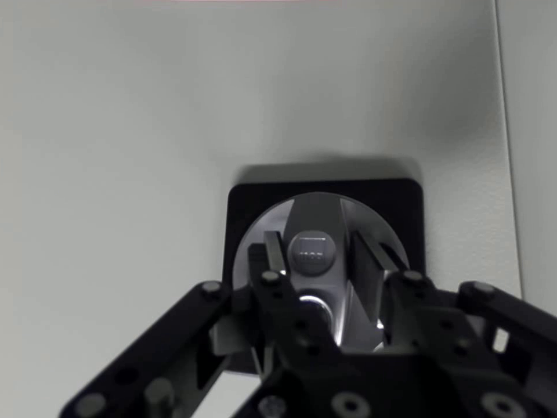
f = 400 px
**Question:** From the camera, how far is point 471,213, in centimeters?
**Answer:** 17.4 centimeters

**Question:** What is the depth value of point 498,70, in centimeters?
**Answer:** 18.3 centimeters

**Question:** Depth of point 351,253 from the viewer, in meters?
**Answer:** 0.163 meters

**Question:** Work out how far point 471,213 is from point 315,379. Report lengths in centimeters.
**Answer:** 12.6 centimeters

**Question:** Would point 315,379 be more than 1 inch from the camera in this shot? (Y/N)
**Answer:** Y

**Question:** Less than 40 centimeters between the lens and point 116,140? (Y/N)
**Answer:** Y

